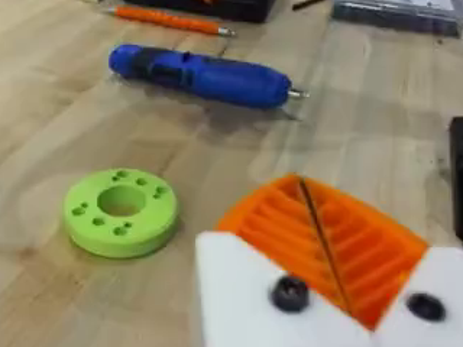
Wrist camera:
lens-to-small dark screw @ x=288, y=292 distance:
10.8 cm
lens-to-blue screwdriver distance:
54.7 cm
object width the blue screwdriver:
4.5 cm
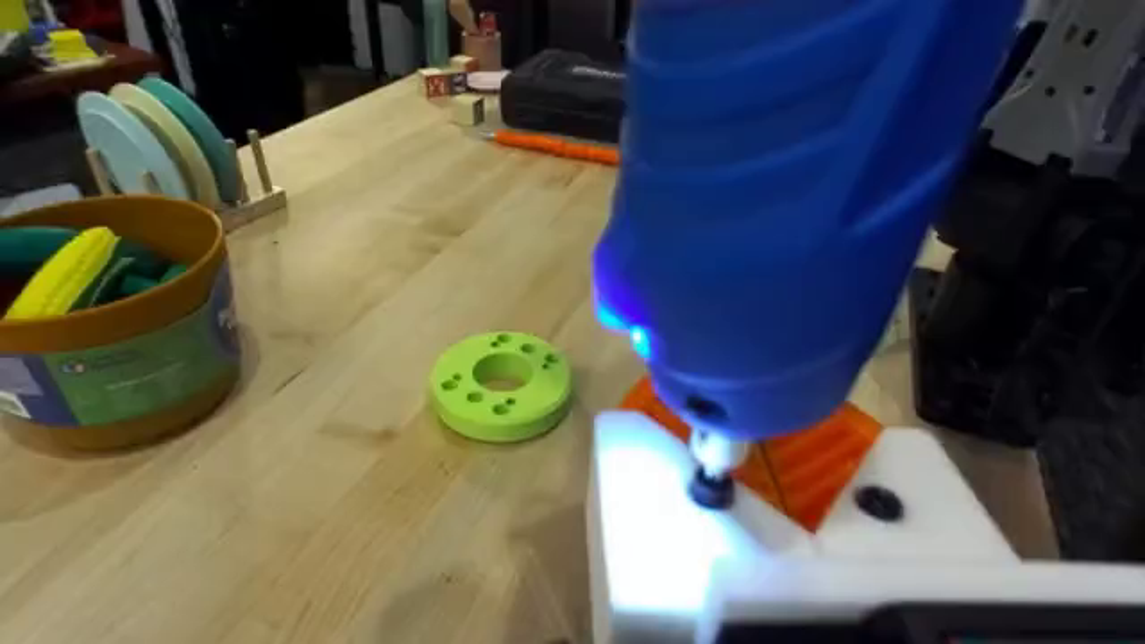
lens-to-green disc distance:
42.5 cm
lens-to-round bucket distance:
32.9 cm
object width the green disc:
8.6 cm
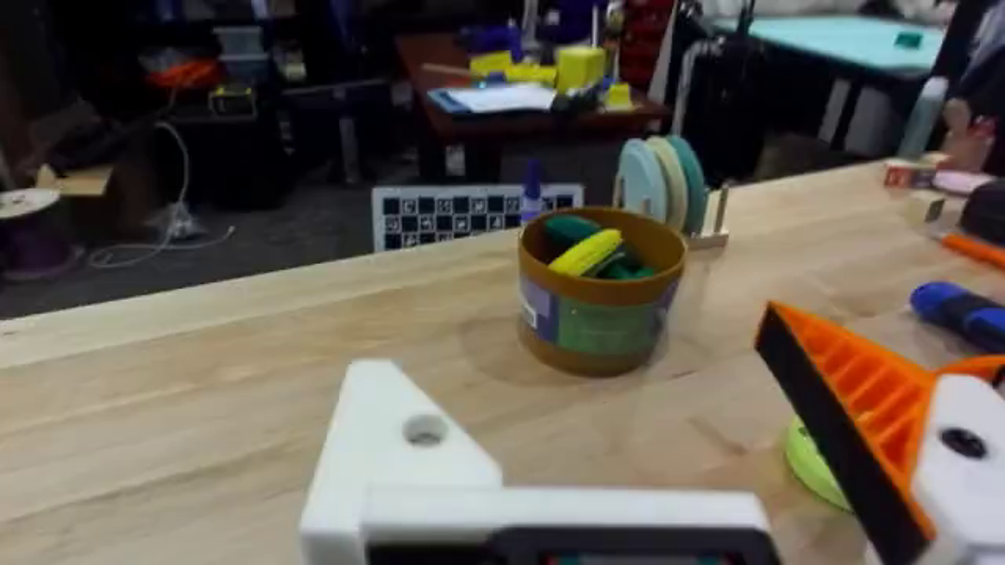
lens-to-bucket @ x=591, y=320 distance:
44.4 cm
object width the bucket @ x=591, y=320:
11.9 cm
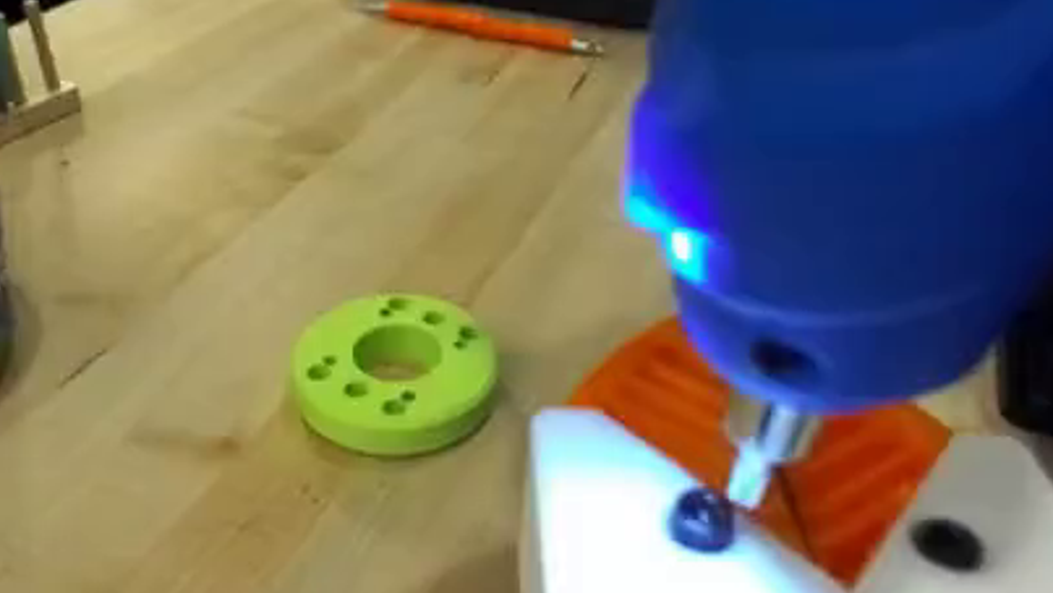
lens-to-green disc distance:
42.5 cm
